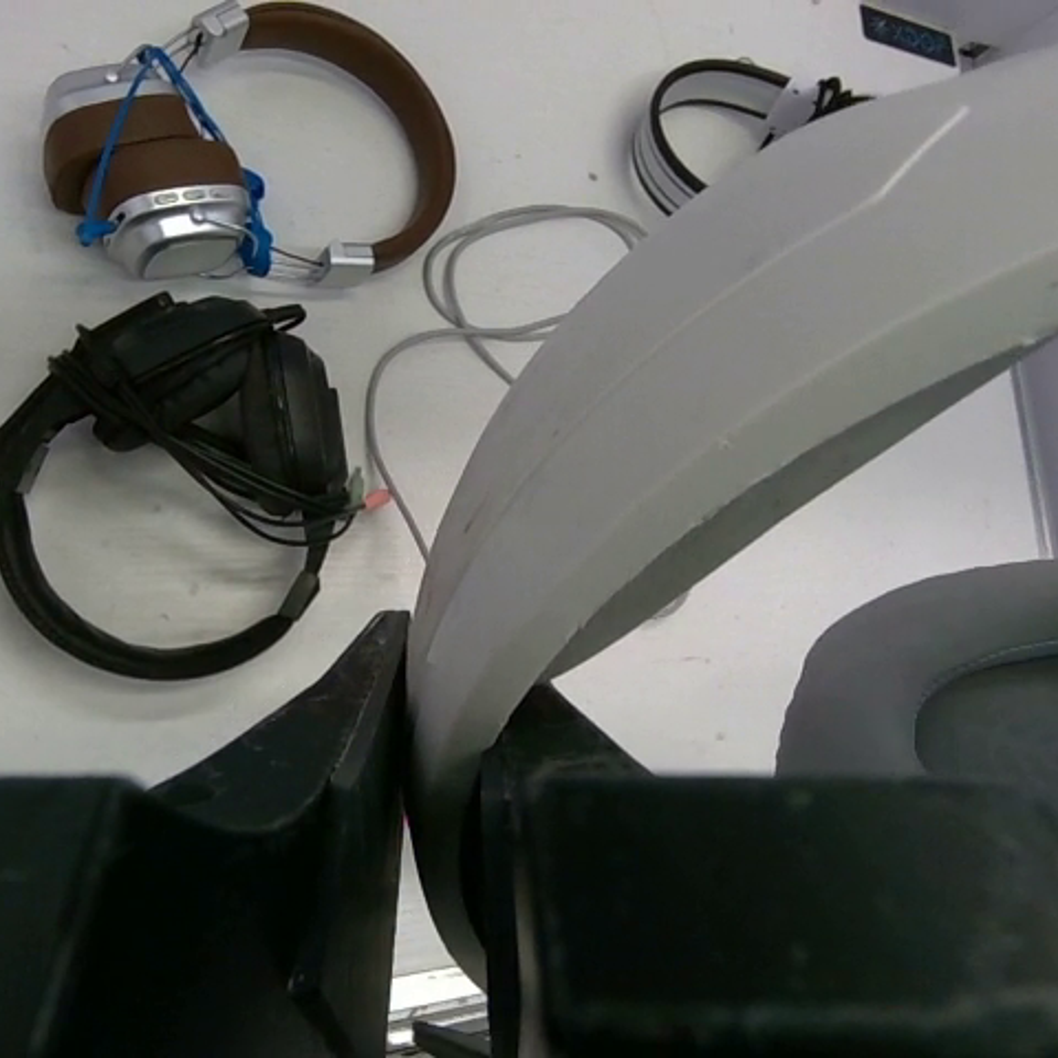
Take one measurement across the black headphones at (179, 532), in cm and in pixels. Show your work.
Actual span: about 17.1 cm
Edge pixels: (123, 313), (216, 671)
Span in the image = sqrt((216 - 123)^2 + (671 - 313)^2) = 370 px
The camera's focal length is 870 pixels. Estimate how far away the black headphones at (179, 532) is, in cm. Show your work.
Distance = focal length * actual span / span in the image = 870 * 17.1 / 370 = 40.2 cm
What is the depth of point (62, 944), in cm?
3.4
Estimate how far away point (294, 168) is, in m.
0.50
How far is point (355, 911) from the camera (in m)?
0.08
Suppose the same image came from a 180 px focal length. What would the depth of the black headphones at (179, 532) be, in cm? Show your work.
Distance = focal length * actual span / span in the image = 180 * 17.1 / 370 = 8.3 cm
